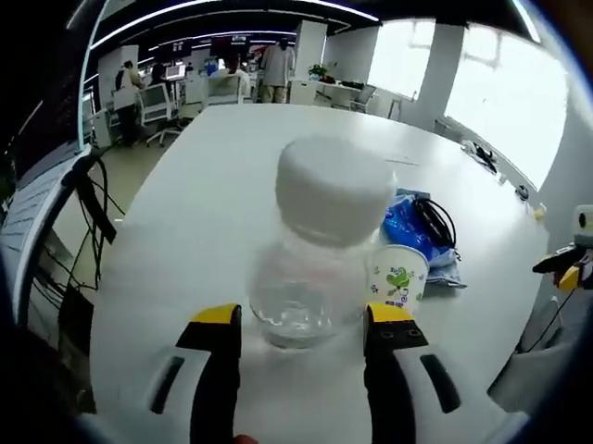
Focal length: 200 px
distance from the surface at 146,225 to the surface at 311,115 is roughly 727 mm
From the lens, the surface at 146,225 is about 233 mm away.
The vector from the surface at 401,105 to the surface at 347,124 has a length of 1133 mm.
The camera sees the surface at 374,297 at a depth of 161 mm.
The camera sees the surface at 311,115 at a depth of 732 mm.
